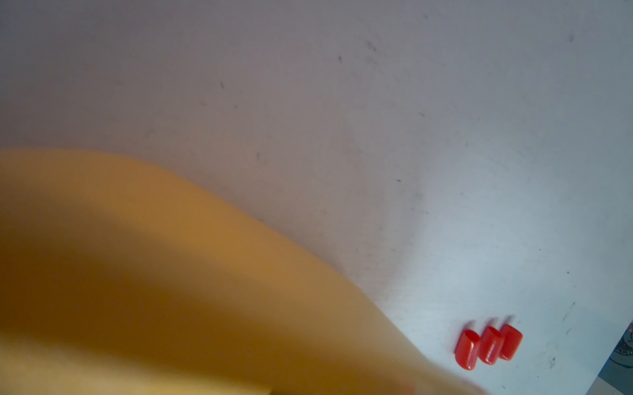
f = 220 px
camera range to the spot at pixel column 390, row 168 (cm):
9
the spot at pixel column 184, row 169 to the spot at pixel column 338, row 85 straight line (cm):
5
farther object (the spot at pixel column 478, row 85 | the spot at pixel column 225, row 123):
spot at pixel column 478, row 85
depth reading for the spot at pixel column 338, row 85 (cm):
7
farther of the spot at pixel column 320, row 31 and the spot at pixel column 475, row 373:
spot at pixel column 475, row 373
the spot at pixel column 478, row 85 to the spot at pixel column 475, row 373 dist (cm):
21
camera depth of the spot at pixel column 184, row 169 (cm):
6
